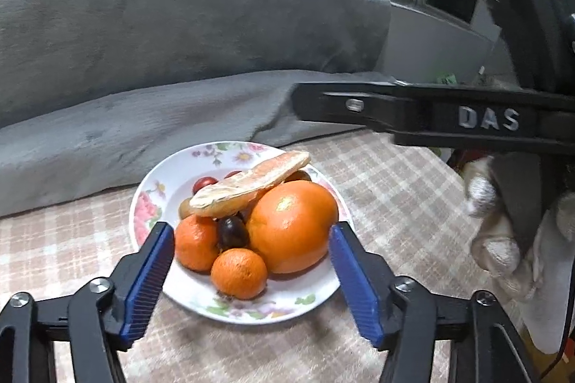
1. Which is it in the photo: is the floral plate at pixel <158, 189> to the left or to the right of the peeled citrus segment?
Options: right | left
left
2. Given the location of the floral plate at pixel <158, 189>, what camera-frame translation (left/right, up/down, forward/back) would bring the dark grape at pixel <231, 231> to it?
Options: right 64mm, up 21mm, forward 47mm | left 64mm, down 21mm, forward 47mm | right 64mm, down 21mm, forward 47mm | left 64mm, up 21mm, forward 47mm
left 64mm, up 21mm, forward 47mm
